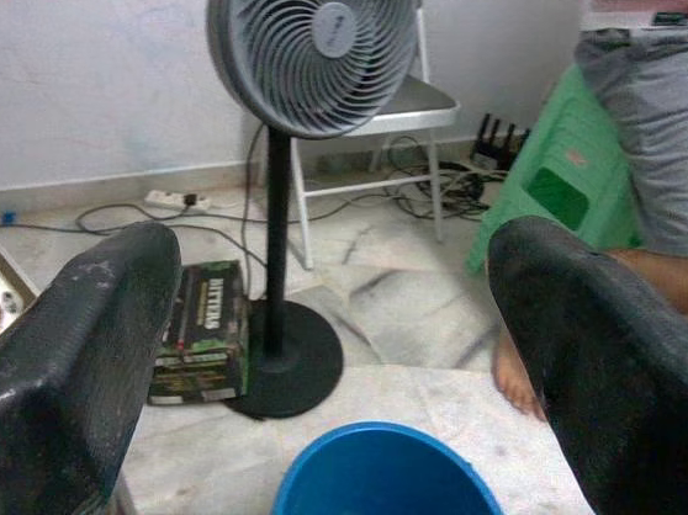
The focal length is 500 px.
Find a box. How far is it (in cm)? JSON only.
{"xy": [201, 357], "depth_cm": 84.4}
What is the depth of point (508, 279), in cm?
9.2
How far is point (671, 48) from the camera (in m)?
0.748
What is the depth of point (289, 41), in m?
0.569
